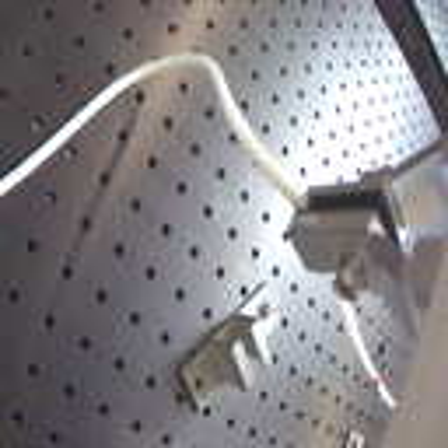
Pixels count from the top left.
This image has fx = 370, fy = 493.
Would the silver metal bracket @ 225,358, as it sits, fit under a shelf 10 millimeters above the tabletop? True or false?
false

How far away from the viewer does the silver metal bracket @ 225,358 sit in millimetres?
251

